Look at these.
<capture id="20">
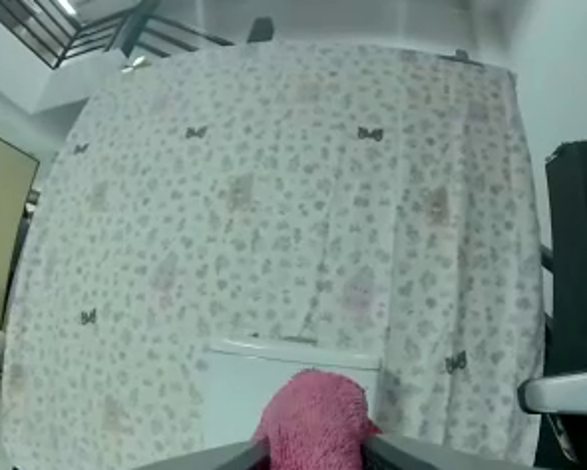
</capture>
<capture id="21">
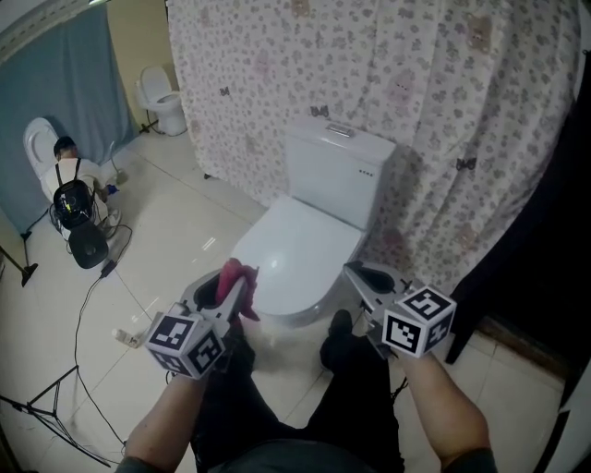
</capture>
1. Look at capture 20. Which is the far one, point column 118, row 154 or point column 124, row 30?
point column 124, row 30
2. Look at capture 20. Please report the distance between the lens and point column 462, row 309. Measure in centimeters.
75.9 cm
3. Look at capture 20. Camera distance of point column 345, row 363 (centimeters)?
53.8 cm
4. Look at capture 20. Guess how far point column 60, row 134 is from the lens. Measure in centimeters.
298.2 cm
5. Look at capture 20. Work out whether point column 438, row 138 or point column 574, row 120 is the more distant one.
point column 574, row 120
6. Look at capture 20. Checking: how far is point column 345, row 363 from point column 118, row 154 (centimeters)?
115.8 cm
